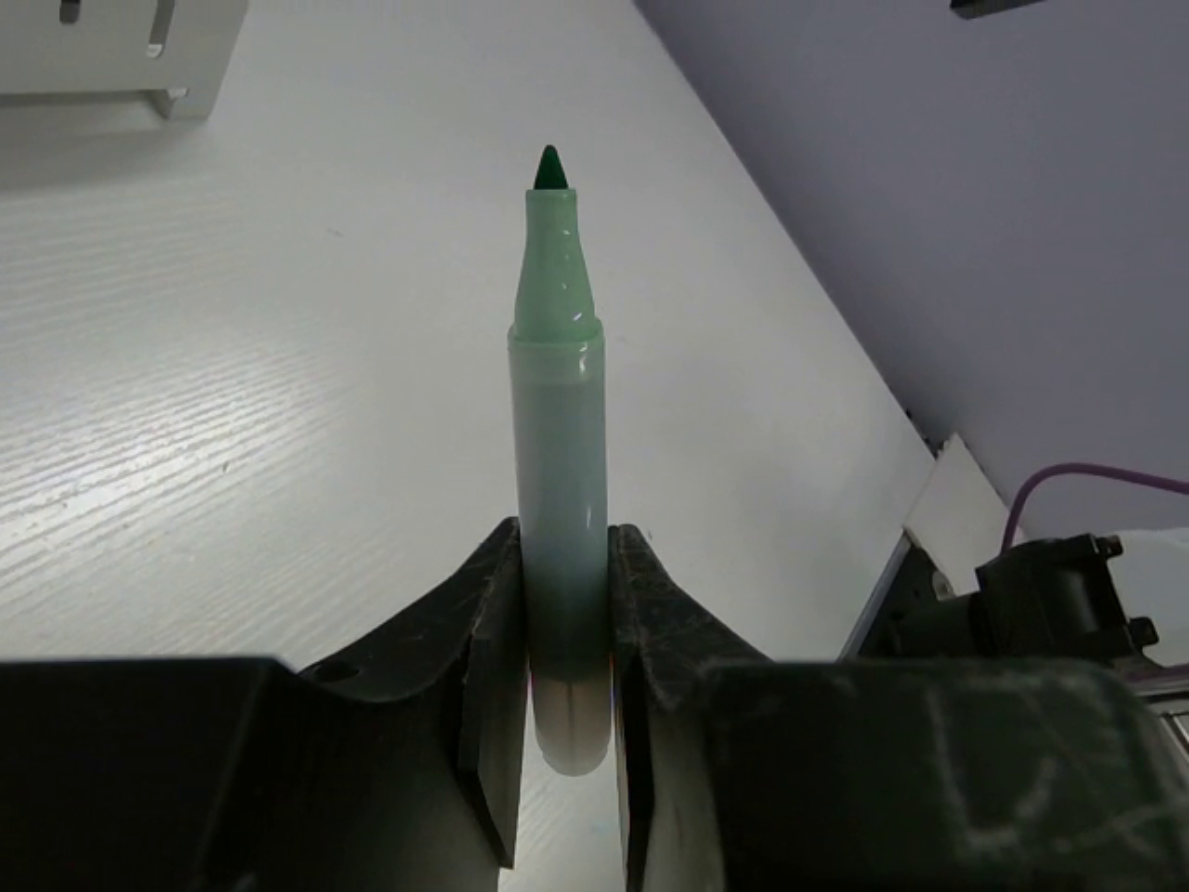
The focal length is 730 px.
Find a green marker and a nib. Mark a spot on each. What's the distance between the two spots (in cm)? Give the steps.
Green marker: at (558, 372), depth ≈ 10.2 cm
Nib: at (552, 173), depth ≈ 10.2 cm
Gap in the image plane ≈ 2.8 cm
Depth gap = 10.2 - 10.2 = 0.0 cm
Total distance = √(gap in the image plane² + depth gap²) = √(2.8² + 0.0²) = 2.8 cm
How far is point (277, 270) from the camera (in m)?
0.311
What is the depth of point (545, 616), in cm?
11.3
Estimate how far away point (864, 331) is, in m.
0.709
